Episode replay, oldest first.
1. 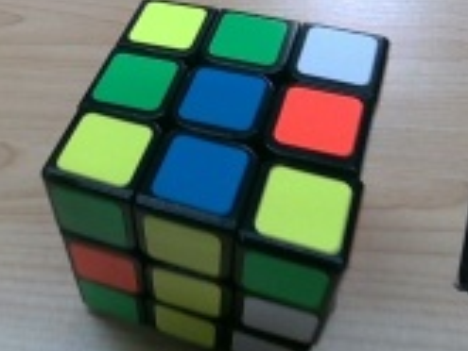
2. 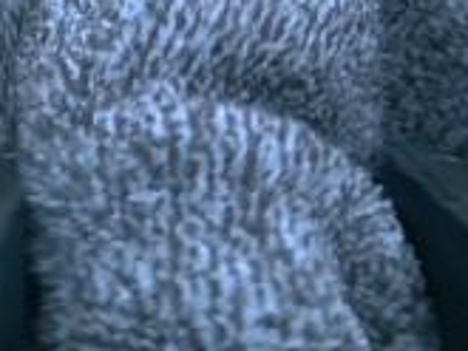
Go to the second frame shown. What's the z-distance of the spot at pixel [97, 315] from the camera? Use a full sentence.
The spot at pixel [97, 315] is at a depth of 7.3 centimetres.
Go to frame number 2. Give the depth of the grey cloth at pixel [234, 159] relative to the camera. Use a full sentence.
From the look of it, the grey cloth at pixel [234, 159] is 7.8 centimetres from the camera.
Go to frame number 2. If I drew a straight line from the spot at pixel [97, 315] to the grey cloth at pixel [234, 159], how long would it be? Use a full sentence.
The distance of the spot at pixel [97, 315] from the grey cloth at pixel [234, 159] is about 2.5 centimetres.
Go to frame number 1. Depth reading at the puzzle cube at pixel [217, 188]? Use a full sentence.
From the lens, the puzzle cube at pixel [217, 188] is about 11.2 centimetres away.
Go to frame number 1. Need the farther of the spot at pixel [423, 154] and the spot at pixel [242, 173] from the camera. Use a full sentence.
Of the spot at pixel [423, 154] and the spot at pixel [242, 173], the more distant from the viewpoint is the spot at pixel [423, 154].
